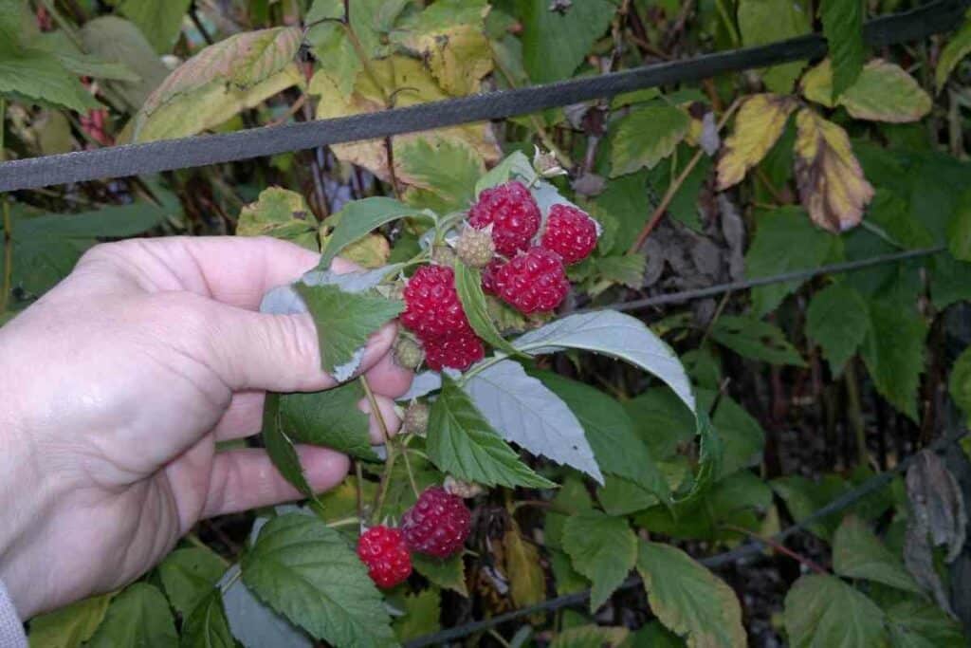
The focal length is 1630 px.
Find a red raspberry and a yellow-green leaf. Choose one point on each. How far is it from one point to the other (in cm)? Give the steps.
Red raspberry: at (507, 215), depth ≈ 52.2 cm
Yellow-green leaf: at (220, 83), depth ≈ 65.2 cm
Difference across the image ≈ 12.9 cm
Depth difference = 65.2 - 52.2 = 13.0 cm
Total distance = √(difference across the image² + depth difference²) = √(12.9² + 13.0²) = 18.3 cm
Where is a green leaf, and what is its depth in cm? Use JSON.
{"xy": [530, 416], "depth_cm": 54.6}
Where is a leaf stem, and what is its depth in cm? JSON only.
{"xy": [677, 187], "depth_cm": 73.2}
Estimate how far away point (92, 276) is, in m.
0.575
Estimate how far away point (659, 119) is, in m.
0.696
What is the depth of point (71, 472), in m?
0.571
